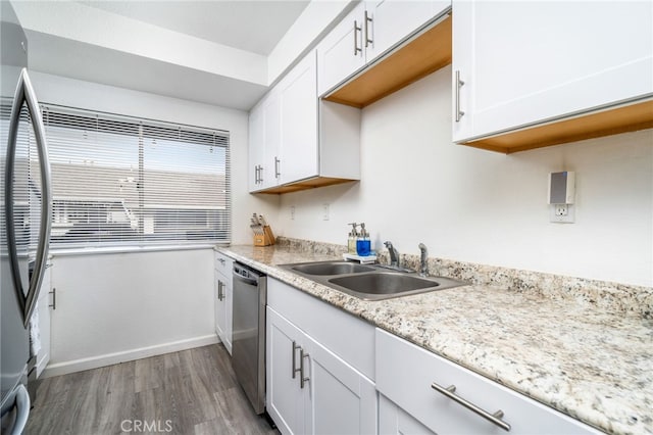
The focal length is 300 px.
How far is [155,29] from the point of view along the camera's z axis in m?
2.08

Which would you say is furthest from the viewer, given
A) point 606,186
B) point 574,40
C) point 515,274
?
point 515,274

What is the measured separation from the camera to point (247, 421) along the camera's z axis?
172cm

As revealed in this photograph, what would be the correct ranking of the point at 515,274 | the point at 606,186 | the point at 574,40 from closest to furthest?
the point at 574,40 → the point at 606,186 → the point at 515,274

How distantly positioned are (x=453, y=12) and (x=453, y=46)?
12 centimetres

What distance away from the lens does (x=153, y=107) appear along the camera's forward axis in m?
2.65

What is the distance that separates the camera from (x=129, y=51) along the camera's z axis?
199 centimetres

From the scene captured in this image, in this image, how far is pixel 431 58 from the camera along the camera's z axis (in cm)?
138

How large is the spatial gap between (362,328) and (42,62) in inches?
110

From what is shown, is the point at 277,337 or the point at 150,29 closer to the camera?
the point at 277,337

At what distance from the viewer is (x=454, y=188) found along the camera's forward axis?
4.56ft

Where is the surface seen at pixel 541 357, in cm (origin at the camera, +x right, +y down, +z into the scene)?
(42, 28, 59)

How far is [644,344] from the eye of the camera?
25.9 inches

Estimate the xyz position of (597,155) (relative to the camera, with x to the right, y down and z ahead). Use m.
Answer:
(0.85, -0.19, 0.94)

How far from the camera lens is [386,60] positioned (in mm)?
1378

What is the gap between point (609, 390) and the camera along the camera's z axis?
479 millimetres

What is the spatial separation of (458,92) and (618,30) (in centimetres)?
39

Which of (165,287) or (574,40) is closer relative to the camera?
(574,40)

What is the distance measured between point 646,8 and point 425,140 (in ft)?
2.99

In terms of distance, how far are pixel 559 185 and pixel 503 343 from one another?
0.66 meters

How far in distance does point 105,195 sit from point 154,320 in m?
1.13

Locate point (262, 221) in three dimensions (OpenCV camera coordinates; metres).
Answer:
(-0.64, 0.04, 3.01)

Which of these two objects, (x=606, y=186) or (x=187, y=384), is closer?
(x=606, y=186)
